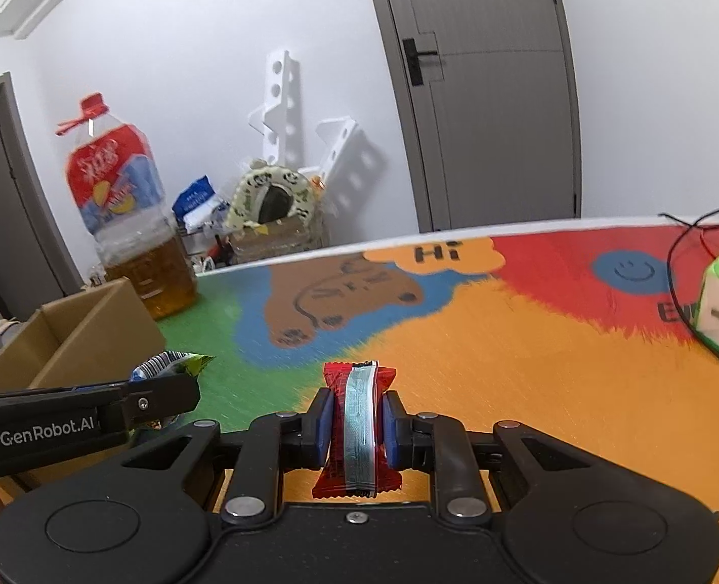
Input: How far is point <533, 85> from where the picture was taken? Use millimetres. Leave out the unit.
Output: 1418
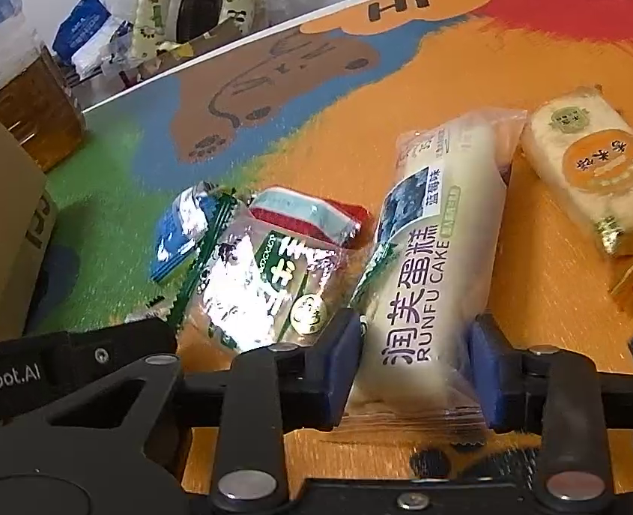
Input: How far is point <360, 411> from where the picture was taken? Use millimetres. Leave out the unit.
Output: 133
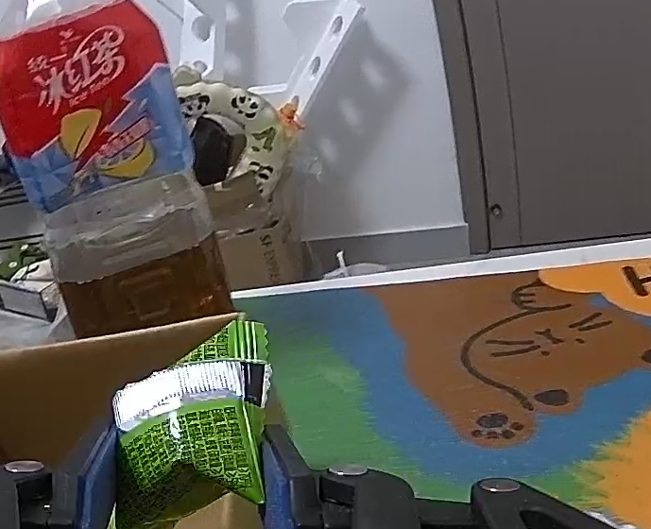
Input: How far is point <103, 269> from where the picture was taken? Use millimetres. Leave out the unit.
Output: 401
